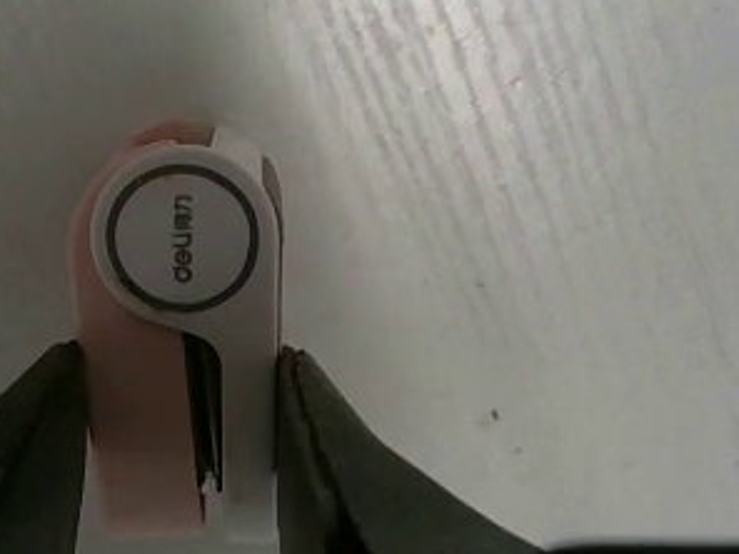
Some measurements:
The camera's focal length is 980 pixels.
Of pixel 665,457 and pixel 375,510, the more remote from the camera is pixel 665,457.
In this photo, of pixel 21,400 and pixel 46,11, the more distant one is pixel 46,11.
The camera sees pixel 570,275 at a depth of 17 cm.
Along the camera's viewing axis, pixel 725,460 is 19 cm out.
